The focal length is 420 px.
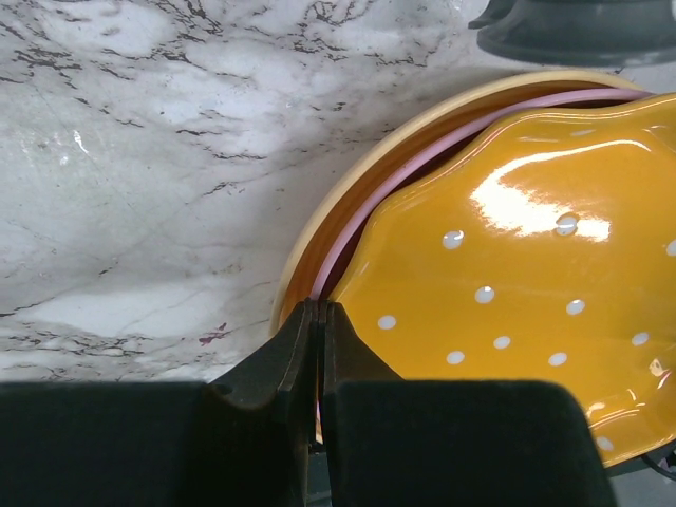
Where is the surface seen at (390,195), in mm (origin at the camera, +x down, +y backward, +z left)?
(-21, -141, -16)

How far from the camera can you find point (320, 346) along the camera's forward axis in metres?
0.105

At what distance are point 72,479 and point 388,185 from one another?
0.399ft

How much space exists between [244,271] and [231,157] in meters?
0.047

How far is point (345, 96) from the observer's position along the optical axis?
14.3 cm

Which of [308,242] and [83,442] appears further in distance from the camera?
[308,242]

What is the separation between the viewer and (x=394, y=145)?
141 millimetres

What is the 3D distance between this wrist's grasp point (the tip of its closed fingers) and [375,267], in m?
0.026

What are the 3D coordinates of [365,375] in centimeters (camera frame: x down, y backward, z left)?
(2.3, -8.1, -0.5)

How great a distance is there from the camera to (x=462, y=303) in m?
0.171

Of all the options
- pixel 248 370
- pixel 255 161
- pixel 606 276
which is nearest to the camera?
pixel 248 370

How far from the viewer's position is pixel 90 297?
0.154 metres

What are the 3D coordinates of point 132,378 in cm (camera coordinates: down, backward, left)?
(5.3, -18.0, 9.2)

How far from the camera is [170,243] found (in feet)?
0.500

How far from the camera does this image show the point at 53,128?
12.3cm

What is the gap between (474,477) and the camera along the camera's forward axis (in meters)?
0.030

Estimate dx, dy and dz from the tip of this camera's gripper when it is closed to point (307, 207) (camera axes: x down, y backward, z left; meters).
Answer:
(-0.039, -0.012, 0.006)

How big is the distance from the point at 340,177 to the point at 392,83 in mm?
38

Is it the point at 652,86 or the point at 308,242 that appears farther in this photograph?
the point at 652,86

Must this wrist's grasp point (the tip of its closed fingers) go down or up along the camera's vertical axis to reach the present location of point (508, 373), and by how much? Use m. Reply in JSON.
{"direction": "down", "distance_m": 0.036}

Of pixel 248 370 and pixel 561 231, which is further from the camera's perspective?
pixel 561 231

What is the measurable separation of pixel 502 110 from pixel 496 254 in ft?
0.179

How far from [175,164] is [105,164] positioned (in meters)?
0.021

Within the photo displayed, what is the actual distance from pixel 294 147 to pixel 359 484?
13.1 centimetres

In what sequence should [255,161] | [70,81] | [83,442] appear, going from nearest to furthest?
1. [83,442]
2. [70,81]
3. [255,161]

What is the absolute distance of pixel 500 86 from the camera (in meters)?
0.139

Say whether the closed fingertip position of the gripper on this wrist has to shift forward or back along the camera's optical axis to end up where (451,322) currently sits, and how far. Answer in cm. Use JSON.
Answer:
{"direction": "forward", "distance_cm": 2.7}
